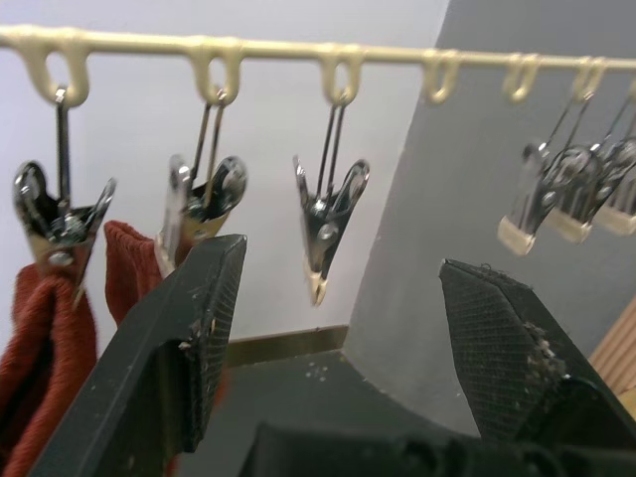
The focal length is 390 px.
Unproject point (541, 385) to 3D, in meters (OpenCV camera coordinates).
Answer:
(0.038, 0.024, 0.065)

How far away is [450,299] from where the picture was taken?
10.3cm

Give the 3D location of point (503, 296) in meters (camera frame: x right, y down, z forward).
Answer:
(0.037, 0.011, 0.078)

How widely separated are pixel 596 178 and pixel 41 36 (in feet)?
0.951

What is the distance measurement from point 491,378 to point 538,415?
1.3 cm

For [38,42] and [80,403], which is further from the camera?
[38,42]

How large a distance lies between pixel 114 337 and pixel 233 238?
0.036m

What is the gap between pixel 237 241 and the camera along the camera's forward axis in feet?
0.305

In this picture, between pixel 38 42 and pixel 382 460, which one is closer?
pixel 382 460

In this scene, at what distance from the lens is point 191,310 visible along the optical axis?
6.7cm

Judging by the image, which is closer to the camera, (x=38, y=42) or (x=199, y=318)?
(x=199, y=318)

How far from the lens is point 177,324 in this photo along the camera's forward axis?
0.065 meters

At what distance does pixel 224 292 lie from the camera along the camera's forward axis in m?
0.077

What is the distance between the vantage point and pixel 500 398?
75mm

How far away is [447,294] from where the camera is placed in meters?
0.105

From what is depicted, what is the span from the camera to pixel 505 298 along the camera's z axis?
0.078 meters

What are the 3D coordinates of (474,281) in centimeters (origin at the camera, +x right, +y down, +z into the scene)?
(3.6, 1.0, 9.1)

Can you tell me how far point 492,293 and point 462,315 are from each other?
1.4 centimetres

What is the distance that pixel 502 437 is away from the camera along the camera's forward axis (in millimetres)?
74

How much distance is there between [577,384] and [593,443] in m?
0.010
